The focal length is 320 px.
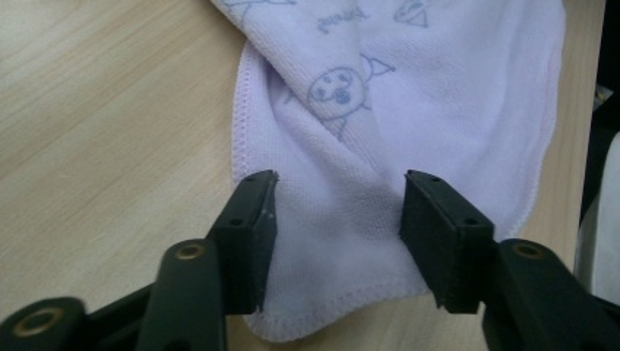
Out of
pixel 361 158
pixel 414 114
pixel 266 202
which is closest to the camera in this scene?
pixel 266 202

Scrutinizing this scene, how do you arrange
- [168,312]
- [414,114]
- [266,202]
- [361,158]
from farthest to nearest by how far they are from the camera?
[414,114], [361,158], [266,202], [168,312]

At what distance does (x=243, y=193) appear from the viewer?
0.09 m

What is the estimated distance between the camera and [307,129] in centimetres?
10.9

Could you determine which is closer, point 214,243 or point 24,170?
point 214,243

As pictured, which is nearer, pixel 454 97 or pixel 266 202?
pixel 266 202

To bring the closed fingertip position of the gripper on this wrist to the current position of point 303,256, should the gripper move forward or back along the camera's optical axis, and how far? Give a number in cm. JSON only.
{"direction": "back", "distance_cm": 2.0}

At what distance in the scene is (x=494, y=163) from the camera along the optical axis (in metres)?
0.14

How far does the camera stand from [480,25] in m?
0.18

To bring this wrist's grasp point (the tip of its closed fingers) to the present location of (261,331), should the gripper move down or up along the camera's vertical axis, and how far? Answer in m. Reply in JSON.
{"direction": "down", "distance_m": 0.034}

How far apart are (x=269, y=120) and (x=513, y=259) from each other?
0.08 metres

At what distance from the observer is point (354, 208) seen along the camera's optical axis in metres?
0.10

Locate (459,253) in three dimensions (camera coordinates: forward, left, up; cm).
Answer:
(6.8, -3.2, -1.7)

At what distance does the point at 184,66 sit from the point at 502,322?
0.455 feet

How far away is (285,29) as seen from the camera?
12.1cm

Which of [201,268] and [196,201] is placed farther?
[196,201]

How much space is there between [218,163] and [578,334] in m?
0.10

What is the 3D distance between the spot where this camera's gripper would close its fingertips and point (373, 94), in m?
0.05

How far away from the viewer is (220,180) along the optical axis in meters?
0.11

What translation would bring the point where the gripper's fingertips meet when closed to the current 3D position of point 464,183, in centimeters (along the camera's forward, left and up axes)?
(1.3, -5.2, 0.4)

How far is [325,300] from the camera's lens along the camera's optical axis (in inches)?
3.50

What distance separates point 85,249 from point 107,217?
11 millimetres

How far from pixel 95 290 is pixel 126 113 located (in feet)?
0.21

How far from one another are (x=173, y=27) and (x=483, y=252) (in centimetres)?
14.9

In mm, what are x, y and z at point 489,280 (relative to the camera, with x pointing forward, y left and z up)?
(69, -39, -23)

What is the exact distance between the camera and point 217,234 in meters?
0.07

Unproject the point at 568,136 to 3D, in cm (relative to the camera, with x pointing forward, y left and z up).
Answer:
(16.9, -13.9, 2.1)
